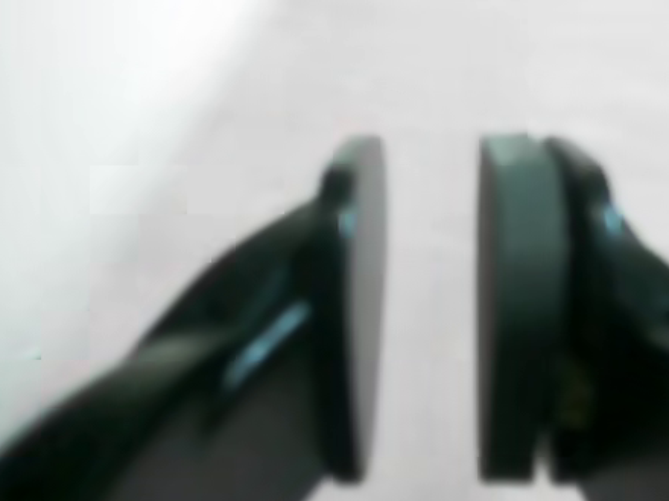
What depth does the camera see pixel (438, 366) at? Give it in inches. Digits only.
10.5
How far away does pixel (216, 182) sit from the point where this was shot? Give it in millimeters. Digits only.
264
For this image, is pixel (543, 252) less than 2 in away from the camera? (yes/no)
no
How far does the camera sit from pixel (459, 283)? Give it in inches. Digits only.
10.7
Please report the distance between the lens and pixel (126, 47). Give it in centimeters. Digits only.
26.6
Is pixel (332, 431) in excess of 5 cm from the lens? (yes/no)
yes
